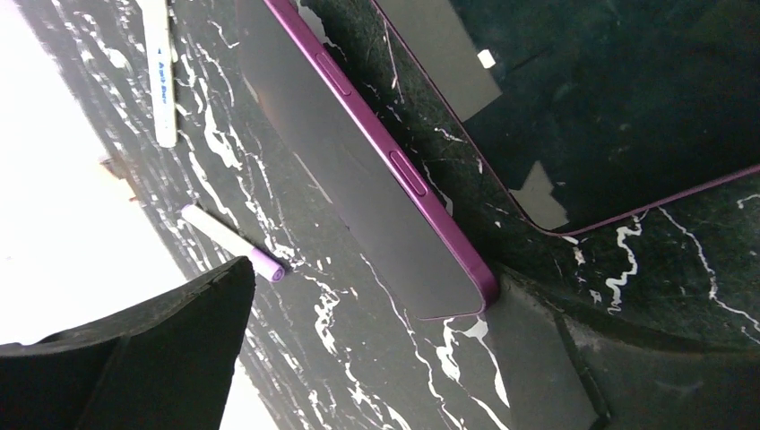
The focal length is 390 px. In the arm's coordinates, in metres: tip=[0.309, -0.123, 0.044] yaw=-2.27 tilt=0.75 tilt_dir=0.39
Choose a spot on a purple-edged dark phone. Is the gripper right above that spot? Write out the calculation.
Purple-edged dark phone: pixel (358, 179)
Where the gripper would land: (389, 248)
Offset right in the image: about -0.012 m
Offset up in the image: about 0.029 m
Image right, in the arm's axes = (cos(yaw), sin(yaw)) = (cos(-2.27), sin(-2.27)) = (-0.644, -0.765)
Image up, in the arm's axes = (-sin(yaw), cos(yaw)) = (0.765, -0.644)
Move = offset right * image right + offset up * image up = -0.012 * (-0.644, -0.765) + 0.029 * (0.765, -0.644) = (0.030, -0.009) m
Goal = tip + move = (0.309, -0.123) + (0.030, -0.009) = (0.339, -0.132) m
Distance to move = sqrt(0.030^2 + (-0.009)^2) = 0.031 m
Lined up (within 0.02 m)? 0.031 >= 0.02, so no
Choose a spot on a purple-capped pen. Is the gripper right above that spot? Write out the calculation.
Purple-capped pen: pixel (228, 244)
Where the gripper would land: (389, 248)
Offset right in the image: about -0.162 m
Offset up in the image: about -0.080 m
Image right, in the arm's axes = (cos(yaw), sin(yaw)) = (cos(-2.27), sin(-2.27)) = (-0.644, -0.765)
Image up, in the arm's axes = (-sin(yaw), cos(yaw)) = (0.765, -0.644)
Move = offset right * image right + offset up * image up = -0.162 * (-0.644, -0.765) + (-0.080) * (0.765, -0.644) = (0.043, 0.175) m
Goal = tip + move = (0.309, -0.123) + (0.043, 0.175) = (0.352, 0.052) m
Distance to move = sqrt(0.043^2 + 0.175^2) = 0.180 m
Lined up (within 0.02 m)? 0.180 >= 0.02, so no
